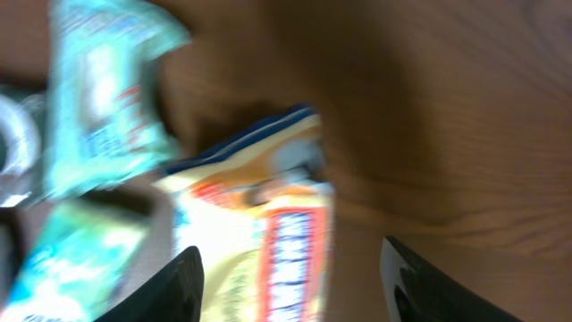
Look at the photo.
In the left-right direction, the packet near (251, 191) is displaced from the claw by 2.0 cm left.
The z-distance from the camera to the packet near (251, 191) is 17.9 cm.
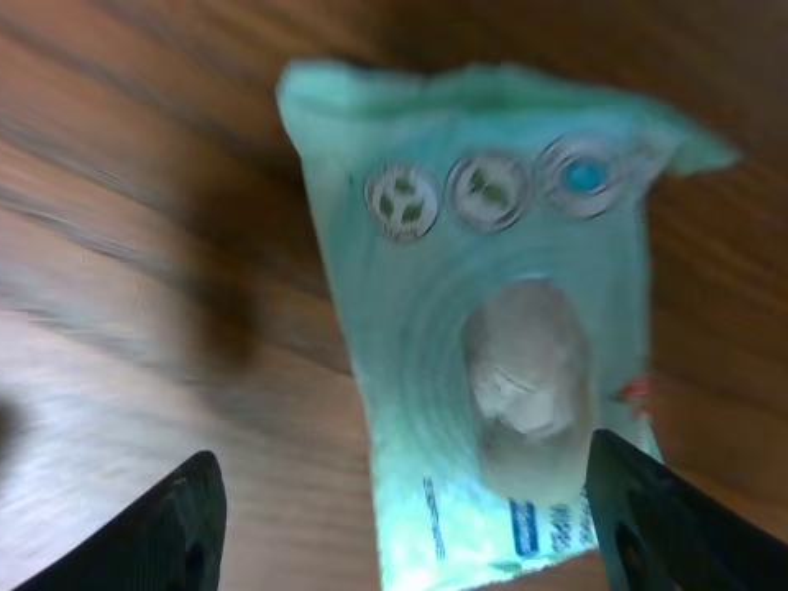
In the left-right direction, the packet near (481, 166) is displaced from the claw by 1.9 cm right.
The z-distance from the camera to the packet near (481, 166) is 11.4 cm.
